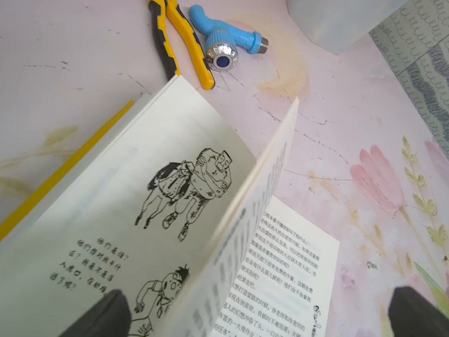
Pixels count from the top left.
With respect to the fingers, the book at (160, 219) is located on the left.
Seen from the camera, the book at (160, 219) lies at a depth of 0.175 metres.
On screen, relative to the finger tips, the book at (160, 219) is higher.
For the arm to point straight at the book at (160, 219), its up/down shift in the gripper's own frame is 0.029 metres down.
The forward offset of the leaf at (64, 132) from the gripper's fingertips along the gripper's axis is 0.143 metres.
